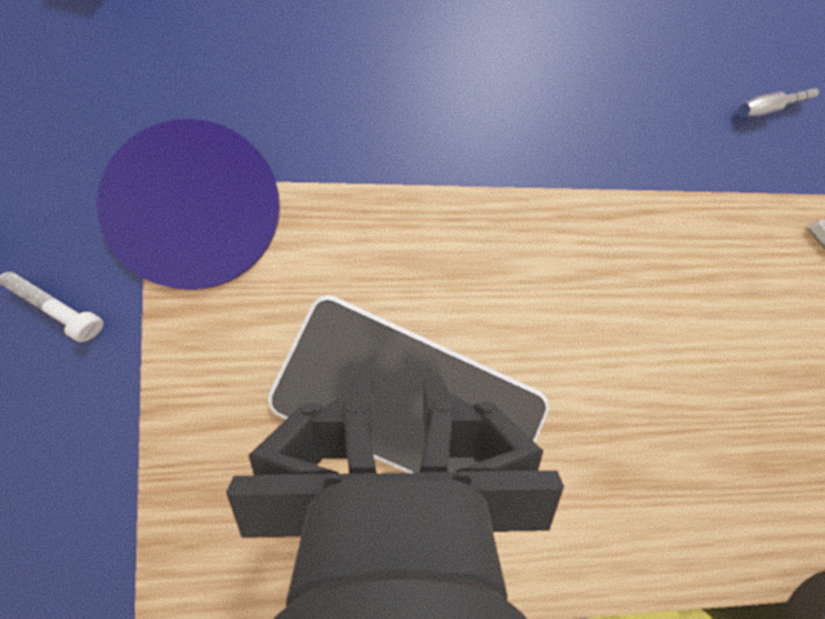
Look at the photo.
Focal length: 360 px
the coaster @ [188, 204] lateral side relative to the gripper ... left
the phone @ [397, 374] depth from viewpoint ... 20.9 cm
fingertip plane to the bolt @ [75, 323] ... 6.0 cm
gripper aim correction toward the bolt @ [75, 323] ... 17.2 cm to the left and 0.2 cm up
